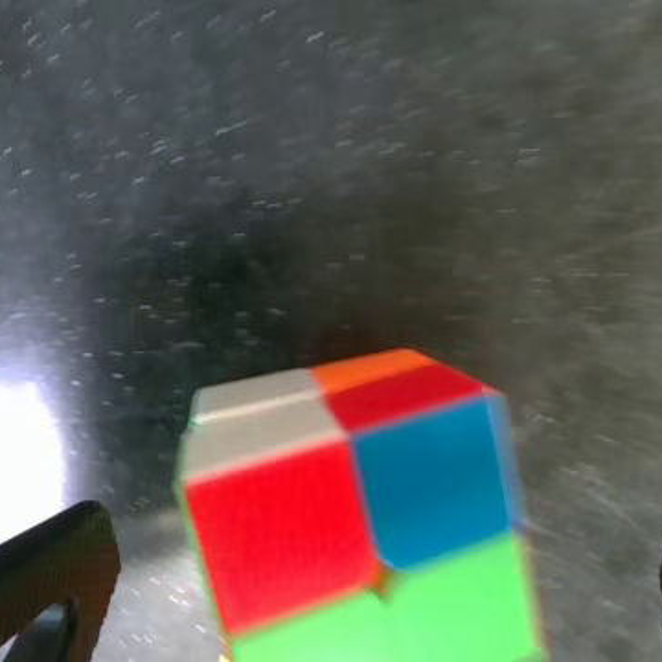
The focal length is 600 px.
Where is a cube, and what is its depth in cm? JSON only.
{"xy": [350, 490], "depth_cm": 9.2}
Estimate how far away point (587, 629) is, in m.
0.168
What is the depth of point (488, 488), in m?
0.099
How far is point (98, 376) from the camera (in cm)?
12.8
